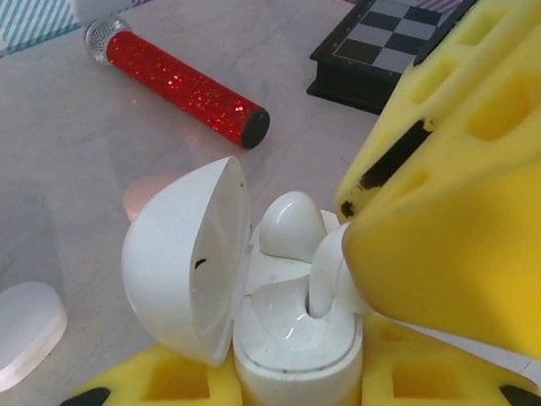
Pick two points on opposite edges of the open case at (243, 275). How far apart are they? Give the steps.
Real span ≈ 4.2 cm
Edges: (150, 200), (360, 371)
Span in the image = √((360 - 150)² + (371 - 200)²) = 271 px
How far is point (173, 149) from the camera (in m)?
0.381
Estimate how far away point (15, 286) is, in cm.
25.1
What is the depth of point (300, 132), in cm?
40.9
